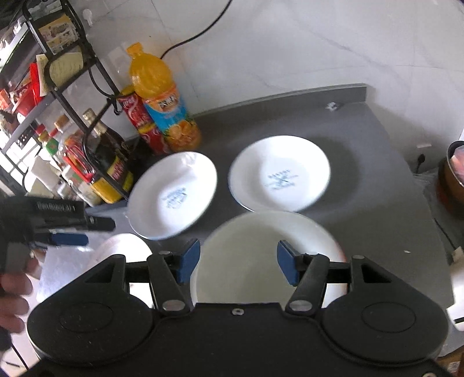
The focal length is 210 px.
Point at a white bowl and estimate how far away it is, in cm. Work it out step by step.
Pixel: (284, 173)
Opposite edges: (229, 172), (330, 174)
Span in the image = √((330 - 229)² + (174 - 172)²) = 101 px
Real span ≈ 18.1 cm
Distance from the camera = focal length · real span / span in the image = 210 · 18.1 / 101 = 37.6 cm
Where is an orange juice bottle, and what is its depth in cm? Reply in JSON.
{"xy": [153, 83], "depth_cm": 36.0}
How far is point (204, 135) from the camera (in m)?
0.54
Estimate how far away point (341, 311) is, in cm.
4.9
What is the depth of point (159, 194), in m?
0.46
